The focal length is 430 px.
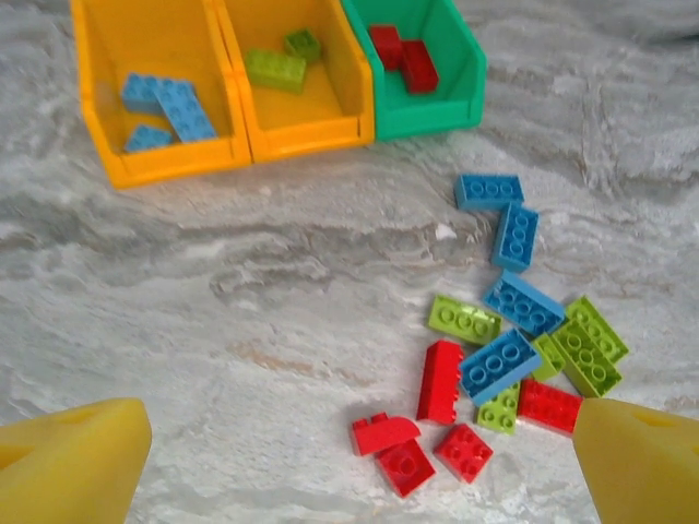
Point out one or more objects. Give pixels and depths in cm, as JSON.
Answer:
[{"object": "counter", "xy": [218, 306], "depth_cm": 36.3}, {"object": "green container", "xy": [431, 109], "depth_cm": 42.7}]

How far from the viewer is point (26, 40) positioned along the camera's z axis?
444 mm

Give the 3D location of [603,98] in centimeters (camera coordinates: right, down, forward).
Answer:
(31.6, -20.9, 53.9)

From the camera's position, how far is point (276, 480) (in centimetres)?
31.8

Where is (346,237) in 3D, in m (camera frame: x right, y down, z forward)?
(-0.008, -0.024, 0.407)

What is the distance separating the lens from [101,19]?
0.395m

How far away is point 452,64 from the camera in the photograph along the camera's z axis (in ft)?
1.506

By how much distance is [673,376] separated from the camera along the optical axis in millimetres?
400

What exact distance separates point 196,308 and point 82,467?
30.0 centimetres

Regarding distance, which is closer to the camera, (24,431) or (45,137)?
(24,431)

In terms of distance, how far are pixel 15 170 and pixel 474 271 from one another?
17.10 inches

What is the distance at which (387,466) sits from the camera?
317mm

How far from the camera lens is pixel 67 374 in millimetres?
325

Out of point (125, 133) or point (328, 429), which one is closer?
point (328, 429)

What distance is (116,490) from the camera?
83 mm

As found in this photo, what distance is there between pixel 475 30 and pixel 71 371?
58.8 centimetres

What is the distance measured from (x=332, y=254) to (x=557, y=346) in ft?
0.704
